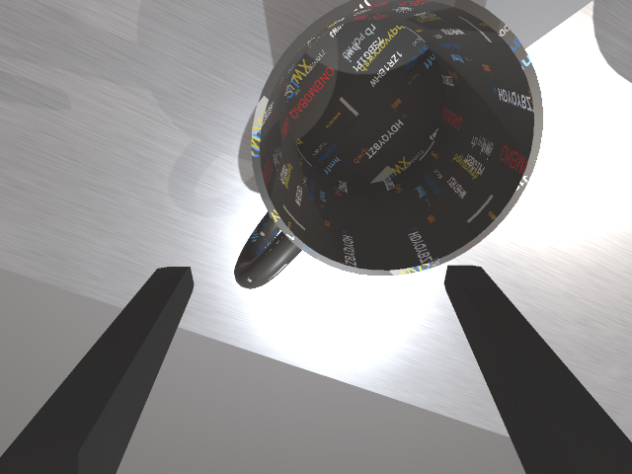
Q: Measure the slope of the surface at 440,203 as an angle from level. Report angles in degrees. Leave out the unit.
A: 89
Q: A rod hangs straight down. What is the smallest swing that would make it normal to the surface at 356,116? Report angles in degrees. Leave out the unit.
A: 0
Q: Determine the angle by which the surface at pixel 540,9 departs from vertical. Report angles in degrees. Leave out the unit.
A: 90
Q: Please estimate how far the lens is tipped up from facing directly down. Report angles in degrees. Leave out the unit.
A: 29
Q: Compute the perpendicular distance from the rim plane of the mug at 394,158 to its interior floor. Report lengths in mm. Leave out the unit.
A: 73
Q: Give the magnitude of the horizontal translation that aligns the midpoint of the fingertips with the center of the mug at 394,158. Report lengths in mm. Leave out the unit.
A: 29
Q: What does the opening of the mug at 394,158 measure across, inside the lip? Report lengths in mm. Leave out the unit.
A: 72
